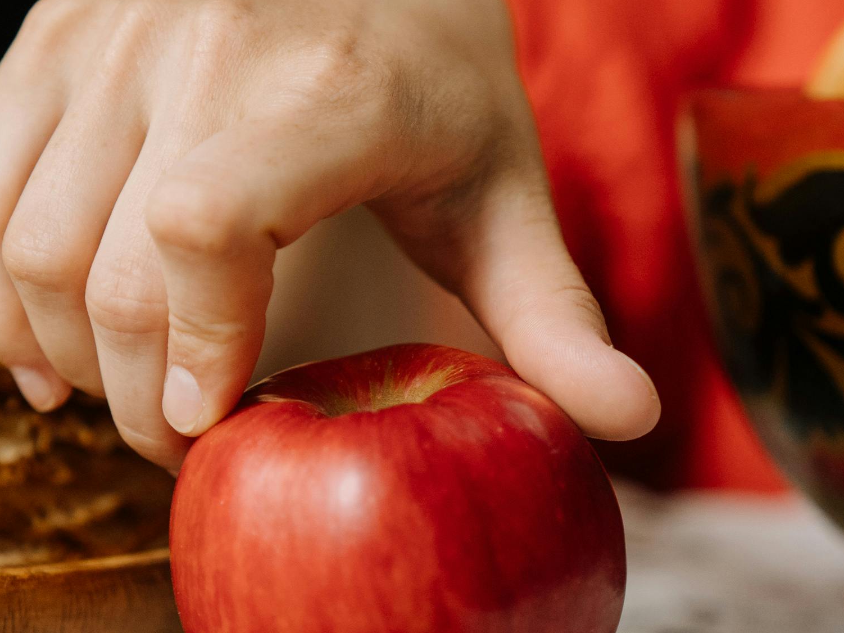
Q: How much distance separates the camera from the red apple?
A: 0.391m
